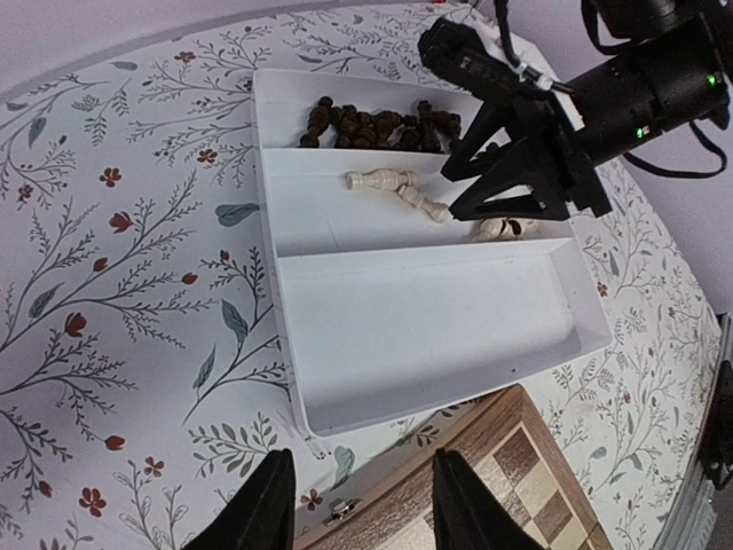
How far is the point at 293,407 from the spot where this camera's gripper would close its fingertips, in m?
0.129

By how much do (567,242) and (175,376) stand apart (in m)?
0.331

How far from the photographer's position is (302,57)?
34.4 centimetres

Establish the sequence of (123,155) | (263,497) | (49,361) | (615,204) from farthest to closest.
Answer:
(615,204) > (123,155) > (49,361) > (263,497)

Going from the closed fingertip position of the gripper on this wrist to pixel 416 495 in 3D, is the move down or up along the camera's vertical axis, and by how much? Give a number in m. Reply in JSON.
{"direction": "down", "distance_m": 0.077}

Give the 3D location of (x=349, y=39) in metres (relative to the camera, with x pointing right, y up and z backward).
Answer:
(-0.014, 0.254, -0.381)

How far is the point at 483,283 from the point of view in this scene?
0.301m

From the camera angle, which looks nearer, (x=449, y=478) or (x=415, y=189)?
(x=449, y=478)

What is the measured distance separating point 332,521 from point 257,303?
139 millimetres

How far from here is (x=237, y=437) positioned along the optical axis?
20.2 cm

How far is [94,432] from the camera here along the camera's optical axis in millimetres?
173

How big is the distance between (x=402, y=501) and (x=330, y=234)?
0.590 ft

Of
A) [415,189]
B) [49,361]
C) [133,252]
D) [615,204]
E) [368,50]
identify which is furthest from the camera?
[615,204]

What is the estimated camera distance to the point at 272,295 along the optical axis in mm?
240

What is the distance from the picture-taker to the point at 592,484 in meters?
0.263

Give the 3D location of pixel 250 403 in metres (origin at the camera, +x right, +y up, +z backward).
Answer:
(-0.065, -0.078, -0.212)

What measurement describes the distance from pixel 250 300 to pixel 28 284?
0.153 meters

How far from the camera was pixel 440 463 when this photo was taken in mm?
86

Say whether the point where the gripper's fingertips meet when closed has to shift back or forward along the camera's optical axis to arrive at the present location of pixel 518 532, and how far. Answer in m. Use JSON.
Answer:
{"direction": "back", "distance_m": 0.038}

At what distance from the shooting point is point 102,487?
0.162m

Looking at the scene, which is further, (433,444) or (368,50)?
(368,50)

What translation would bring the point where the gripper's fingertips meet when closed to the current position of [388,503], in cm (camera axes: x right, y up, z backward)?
(1.4, -7.8, -9.6)

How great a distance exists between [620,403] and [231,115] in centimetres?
43.8

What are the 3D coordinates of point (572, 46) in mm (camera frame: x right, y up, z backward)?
(338, 361, -500)

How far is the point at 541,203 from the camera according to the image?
0.779 feet

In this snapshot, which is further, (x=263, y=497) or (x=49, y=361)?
(x=49, y=361)

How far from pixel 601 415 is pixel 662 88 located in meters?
0.275
